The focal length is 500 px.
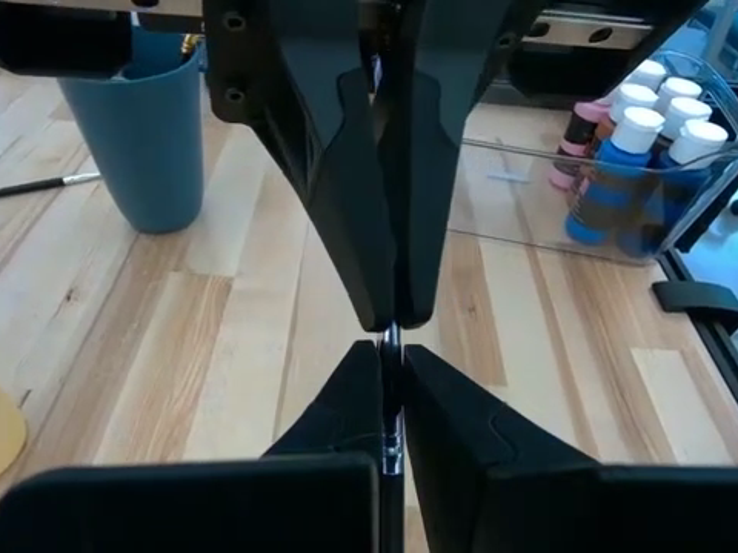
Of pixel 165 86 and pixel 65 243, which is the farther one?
pixel 65 243

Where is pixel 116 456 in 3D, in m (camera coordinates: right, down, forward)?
(-0.128, 0.092, 0.247)

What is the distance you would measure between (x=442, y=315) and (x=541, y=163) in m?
0.126

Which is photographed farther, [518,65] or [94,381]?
[94,381]

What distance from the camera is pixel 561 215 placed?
367mm

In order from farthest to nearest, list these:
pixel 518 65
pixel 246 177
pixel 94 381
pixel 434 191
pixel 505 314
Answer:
pixel 246 177, pixel 505 314, pixel 94 381, pixel 518 65, pixel 434 191

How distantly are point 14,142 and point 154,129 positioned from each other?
0.717 ft

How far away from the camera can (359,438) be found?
64mm

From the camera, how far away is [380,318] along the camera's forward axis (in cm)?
9.7

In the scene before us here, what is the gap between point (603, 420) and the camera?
0.944 ft

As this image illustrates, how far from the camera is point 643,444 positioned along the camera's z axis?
27.9 centimetres

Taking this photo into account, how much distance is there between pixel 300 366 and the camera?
0.969 feet

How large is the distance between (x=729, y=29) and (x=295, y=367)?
2054 millimetres

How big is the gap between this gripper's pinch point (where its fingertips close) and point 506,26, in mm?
81

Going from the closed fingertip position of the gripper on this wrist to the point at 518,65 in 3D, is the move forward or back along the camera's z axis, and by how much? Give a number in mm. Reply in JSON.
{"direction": "forward", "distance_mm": 50}

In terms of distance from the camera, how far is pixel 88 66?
5.21 inches

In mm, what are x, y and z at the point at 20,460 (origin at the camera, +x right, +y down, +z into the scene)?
(-174, 92, 241)

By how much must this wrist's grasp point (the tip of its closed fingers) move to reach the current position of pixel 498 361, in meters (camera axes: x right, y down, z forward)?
(0.073, 0.033, 0.201)

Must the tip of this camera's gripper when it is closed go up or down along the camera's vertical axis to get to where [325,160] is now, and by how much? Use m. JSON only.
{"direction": "up", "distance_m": 0.043}

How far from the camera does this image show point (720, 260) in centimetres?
173.0

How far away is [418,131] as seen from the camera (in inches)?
4.01

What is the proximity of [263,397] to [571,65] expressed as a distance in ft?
0.717

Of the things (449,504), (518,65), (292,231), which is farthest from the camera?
(292,231)

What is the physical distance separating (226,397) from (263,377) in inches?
0.93

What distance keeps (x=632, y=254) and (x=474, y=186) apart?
130mm

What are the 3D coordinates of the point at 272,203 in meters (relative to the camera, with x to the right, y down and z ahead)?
(-0.078, -0.059, 0.402)
